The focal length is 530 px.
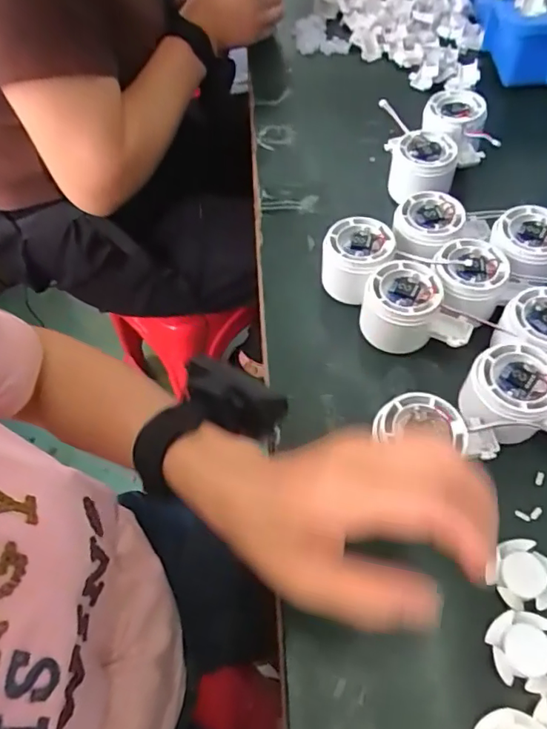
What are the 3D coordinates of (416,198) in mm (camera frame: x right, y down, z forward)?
(122, -141, 447)

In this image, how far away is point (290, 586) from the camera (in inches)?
9.48

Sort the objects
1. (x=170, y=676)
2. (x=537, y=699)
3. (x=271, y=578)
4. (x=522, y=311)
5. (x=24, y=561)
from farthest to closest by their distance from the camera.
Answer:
1. (x=170, y=676)
2. (x=522, y=311)
3. (x=537, y=699)
4. (x=271, y=578)
5. (x=24, y=561)

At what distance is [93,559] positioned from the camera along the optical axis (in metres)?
0.261

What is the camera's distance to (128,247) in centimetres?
68.4

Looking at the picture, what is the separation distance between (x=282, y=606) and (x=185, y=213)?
50.5 centimetres

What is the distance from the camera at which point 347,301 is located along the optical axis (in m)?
0.443

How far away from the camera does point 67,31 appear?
1.469ft

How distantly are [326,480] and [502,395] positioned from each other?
0.169m

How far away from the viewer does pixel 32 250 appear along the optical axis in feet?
2.336

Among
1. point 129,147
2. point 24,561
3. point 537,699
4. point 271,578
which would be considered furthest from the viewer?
point 129,147

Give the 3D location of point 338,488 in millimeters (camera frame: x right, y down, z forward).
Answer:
(29, 56, 237)

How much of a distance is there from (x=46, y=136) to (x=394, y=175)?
14.16 inches

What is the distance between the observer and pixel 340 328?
45.1 centimetres

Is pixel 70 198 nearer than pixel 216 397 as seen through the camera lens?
No

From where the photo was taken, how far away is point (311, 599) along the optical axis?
0.238m

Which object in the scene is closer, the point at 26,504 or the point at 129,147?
the point at 26,504

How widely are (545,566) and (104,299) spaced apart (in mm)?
657

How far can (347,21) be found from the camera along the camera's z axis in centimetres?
68.1

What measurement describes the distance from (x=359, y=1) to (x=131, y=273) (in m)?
0.467

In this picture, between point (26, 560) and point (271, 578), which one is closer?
point (26, 560)

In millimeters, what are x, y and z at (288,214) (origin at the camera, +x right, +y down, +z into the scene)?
(15, -148, 518)

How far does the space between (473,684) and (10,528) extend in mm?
265
